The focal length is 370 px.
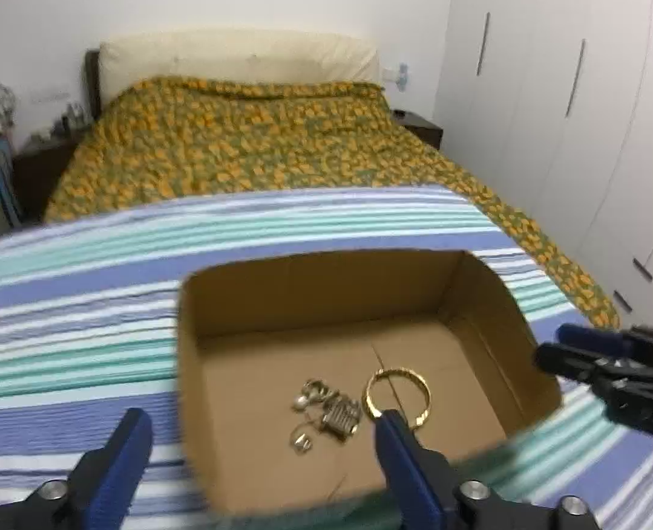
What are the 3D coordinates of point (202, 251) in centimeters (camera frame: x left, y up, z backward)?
(15.7, 2.0, -46.1)

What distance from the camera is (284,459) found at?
26.3cm

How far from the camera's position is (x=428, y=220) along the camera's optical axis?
0.615 meters

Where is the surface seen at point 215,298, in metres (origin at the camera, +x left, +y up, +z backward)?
(0.095, -0.028, -0.313)

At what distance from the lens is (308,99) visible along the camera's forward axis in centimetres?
195.8

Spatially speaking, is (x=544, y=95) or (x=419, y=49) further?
(x=419, y=49)

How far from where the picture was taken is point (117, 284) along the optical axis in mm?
392

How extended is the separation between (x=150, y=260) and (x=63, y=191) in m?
1.011

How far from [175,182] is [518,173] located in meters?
1.936

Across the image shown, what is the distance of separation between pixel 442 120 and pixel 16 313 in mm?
2874

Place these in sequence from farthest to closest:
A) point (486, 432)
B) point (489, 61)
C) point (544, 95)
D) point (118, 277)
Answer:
point (489, 61)
point (544, 95)
point (118, 277)
point (486, 432)

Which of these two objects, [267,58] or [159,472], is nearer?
[159,472]

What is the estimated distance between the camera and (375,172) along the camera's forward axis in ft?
4.919

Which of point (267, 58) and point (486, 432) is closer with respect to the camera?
point (486, 432)

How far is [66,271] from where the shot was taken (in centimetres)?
39.7

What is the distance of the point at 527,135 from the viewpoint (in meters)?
1.937

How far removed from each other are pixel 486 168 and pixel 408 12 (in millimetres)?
1201

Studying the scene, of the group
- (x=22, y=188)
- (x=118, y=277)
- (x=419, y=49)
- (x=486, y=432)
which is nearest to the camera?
(x=486, y=432)

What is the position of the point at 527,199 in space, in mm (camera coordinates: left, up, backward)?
(-1231, 432, -2027)

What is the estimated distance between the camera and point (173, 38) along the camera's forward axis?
164.8 centimetres

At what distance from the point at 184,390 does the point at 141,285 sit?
0.220 meters

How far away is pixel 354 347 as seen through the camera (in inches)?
14.50

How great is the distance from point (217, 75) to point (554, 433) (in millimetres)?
2084
